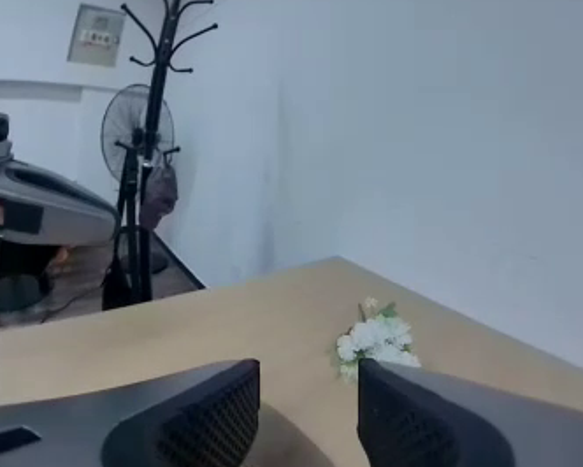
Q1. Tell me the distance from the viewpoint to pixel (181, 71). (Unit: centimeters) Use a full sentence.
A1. Relative to the camera, pixel (181, 71) sits at a depth of 104.8 cm.

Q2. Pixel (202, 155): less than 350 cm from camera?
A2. Yes.

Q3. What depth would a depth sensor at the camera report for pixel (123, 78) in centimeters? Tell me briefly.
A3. Pixel (123, 78) is at a depth of 238.9 cm.

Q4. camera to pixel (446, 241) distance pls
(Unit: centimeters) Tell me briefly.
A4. The range from the camera to pixel (446, 241) is 79.2 cm.

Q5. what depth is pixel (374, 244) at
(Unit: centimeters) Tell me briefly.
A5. The photo places pixel (374, 244) at a depth of 98.9 cm.

